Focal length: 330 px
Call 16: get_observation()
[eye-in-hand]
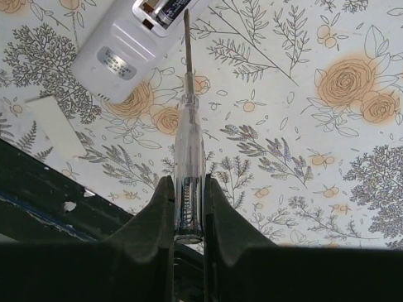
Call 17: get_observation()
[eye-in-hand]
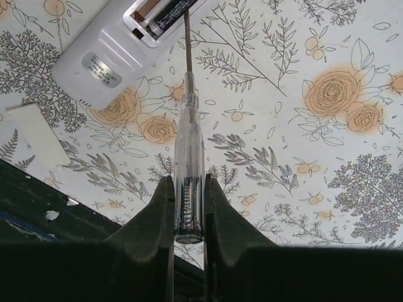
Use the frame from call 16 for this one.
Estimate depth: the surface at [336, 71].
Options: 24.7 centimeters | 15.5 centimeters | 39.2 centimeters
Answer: 24.7 centimeters
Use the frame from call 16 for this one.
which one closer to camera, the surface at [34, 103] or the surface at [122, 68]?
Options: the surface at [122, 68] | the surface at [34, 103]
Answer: the surface at [122, 68]
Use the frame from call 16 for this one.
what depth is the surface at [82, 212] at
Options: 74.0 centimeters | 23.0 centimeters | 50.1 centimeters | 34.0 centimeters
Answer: 34.0 centimeters
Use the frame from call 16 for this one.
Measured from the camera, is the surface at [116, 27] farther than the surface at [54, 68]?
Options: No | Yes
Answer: No
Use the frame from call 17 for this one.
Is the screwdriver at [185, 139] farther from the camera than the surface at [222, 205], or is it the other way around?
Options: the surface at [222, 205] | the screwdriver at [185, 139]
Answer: the screwdriver at [185, 139]
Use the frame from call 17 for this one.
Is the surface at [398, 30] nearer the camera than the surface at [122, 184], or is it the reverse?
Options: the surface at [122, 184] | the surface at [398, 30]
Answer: the surface at [398, 30]
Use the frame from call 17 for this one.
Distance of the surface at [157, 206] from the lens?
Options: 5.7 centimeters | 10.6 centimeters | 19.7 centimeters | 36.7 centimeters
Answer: 10.6 centimeters
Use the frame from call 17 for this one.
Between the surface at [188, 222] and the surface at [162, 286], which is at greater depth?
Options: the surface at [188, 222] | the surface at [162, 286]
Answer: the surface at [188, 222]
